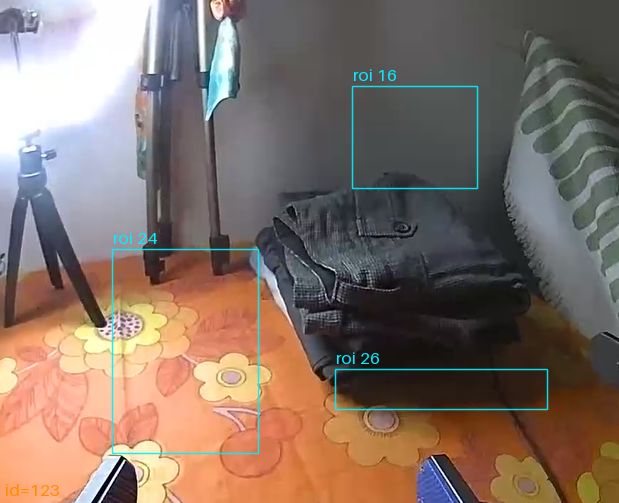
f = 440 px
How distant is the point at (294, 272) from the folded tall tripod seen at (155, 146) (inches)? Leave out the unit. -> 9.1
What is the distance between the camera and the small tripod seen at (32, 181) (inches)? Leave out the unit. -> 14.6
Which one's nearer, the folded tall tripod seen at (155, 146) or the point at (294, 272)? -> point at (294, 272)
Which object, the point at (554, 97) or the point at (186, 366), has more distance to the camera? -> point at (554, 97)
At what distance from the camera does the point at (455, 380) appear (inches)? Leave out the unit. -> 15.8
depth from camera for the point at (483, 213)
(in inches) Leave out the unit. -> 30.2
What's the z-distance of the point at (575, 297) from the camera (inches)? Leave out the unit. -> 22.9
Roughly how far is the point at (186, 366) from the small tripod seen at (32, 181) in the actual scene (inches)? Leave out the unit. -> 9.7
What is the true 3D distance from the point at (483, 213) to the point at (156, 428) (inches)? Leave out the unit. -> 26.5
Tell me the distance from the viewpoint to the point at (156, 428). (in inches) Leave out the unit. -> 12.1
